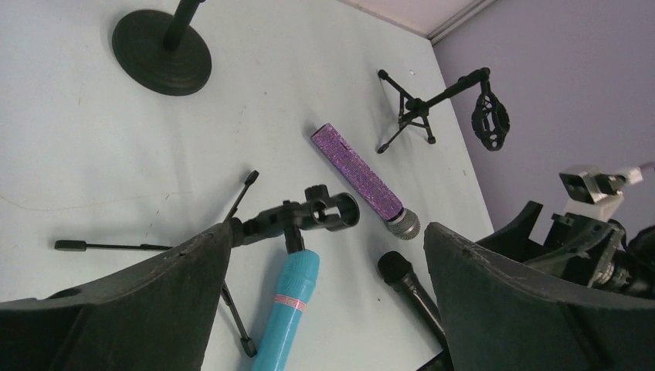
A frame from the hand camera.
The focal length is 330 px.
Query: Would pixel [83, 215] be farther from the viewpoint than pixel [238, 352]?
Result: no
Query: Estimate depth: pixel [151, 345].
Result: roughly 83 mm
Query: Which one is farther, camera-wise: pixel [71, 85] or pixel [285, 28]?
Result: pixel [285, 28]
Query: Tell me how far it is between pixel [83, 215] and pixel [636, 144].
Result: roughly 924 mm
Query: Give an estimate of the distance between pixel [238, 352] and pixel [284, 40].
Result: roughly 463 mm
